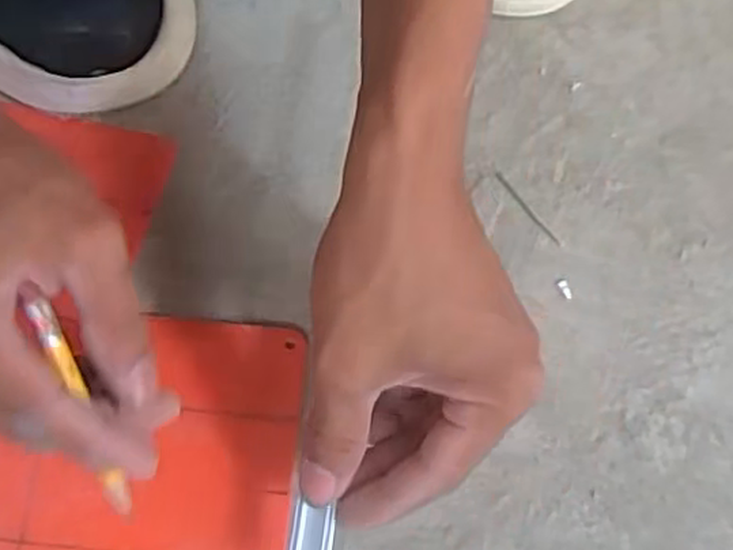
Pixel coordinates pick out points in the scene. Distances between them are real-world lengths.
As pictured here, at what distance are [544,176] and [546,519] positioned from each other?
15.9 cm

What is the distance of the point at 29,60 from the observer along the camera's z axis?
1.229 ft

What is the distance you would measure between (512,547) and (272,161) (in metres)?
0.204

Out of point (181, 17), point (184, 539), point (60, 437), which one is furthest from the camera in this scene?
point (181, 17)

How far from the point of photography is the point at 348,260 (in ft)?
0.845

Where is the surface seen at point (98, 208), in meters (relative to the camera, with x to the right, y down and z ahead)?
(-0.089, -0.022, 0.260)

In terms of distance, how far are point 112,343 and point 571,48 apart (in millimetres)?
283

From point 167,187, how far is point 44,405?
0.520ft

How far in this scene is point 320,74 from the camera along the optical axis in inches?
16.20

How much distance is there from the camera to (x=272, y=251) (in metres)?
0.370

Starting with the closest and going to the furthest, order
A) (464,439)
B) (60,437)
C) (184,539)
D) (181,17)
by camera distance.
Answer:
(60,437) < (464,439) < (184,539) < (181,17)

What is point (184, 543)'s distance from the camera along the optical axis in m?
0.306

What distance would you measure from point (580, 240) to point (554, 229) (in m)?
0.012

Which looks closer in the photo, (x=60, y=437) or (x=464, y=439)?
(x=60, y=437)

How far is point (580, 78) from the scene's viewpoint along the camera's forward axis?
42.4cm

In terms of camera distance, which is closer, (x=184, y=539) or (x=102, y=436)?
(x=102, y=436)

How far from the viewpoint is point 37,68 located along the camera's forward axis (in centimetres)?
37.4

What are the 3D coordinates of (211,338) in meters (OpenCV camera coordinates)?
(-0.068, 0.027, 0.342)

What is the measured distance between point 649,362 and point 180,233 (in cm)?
21.3

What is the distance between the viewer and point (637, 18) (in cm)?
44.1

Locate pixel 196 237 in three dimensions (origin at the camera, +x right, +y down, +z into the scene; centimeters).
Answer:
(-7.9, -1.7, 36.5)

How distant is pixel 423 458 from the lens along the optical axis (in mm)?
277
